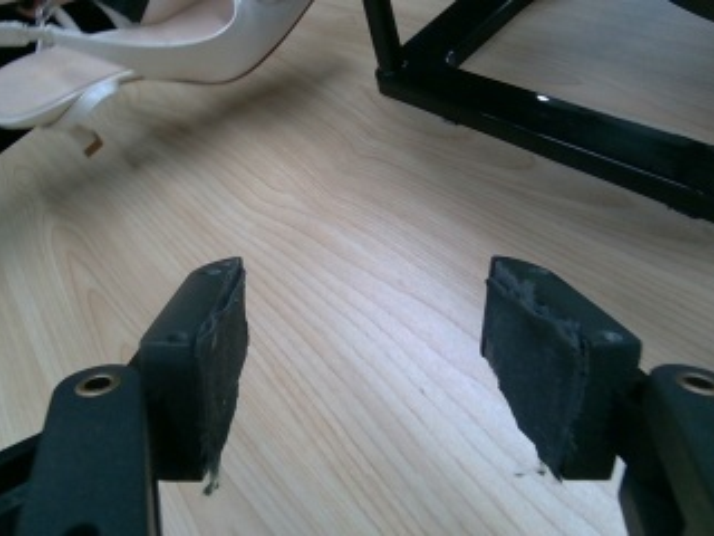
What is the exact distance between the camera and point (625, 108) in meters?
0.260

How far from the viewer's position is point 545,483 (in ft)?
0.570

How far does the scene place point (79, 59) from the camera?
0.954 ft

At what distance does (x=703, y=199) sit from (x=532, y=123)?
85mm

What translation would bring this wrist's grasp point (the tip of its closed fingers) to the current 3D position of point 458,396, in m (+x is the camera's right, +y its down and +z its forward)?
(0.039, 0.046, 0.087)

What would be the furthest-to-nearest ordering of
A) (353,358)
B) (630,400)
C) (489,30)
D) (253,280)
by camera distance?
1. (489,30)
2. (253,280)
3. (353,358)
4. (630,400)

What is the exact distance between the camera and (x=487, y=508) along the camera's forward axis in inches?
6.86

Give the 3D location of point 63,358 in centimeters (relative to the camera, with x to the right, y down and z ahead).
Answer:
(-17.1, 5.3, 27.2)

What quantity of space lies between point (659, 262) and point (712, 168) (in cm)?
4.6

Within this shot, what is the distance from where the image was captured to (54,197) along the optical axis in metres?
0.372

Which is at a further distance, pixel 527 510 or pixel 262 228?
pixel 262 228

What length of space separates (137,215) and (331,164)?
5.58 inches

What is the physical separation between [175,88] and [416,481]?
1.234ft

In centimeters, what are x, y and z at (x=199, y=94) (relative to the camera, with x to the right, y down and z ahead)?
(-13.1, -14.4, 39.4)

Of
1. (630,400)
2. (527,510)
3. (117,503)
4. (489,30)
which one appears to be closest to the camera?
(117,503)

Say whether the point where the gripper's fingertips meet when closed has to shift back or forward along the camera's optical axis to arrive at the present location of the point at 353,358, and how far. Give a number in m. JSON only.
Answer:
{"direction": "forward", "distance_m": 0.109}

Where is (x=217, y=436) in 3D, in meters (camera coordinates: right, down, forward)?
(-0.022, 0.027, 0.076)

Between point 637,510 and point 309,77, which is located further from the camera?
point 309,77

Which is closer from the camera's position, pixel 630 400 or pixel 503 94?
pixel 630 400

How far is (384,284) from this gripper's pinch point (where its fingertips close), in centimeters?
12.7

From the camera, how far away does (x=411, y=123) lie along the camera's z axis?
0.985 ft

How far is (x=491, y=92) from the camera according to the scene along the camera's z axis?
0.911 ft

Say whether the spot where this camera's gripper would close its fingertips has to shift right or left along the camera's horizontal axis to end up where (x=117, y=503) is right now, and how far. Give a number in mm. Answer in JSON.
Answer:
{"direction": "left", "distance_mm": 26}

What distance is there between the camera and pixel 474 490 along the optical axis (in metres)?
0.179

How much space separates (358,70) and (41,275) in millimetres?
266

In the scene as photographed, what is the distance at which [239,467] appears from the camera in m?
0.206

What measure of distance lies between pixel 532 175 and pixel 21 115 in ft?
0.948
